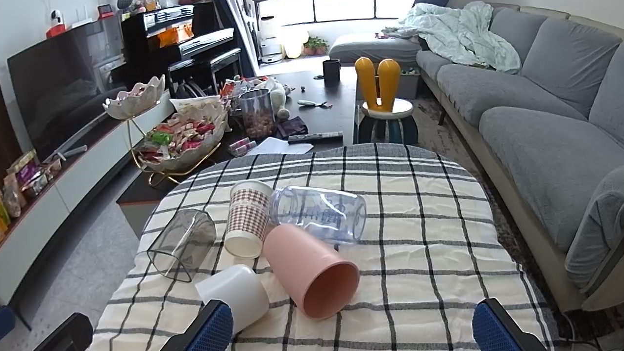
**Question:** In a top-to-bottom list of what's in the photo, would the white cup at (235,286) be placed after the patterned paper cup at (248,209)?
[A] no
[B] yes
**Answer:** [B]

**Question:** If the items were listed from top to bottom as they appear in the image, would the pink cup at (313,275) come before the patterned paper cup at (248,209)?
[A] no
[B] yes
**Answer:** [A]

